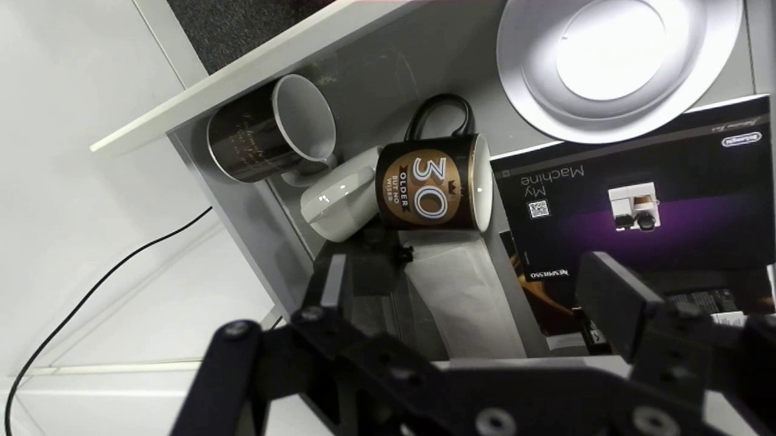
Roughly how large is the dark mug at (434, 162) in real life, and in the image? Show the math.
Physical span ≈ 13.0 cm
Edge pixels: (433, 229), (436, 96)
Span in the image = √((436 − 433)² + (229 − 96)²) = 133 px
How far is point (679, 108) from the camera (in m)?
0.330
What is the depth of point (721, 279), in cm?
38.1
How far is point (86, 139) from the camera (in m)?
0.964
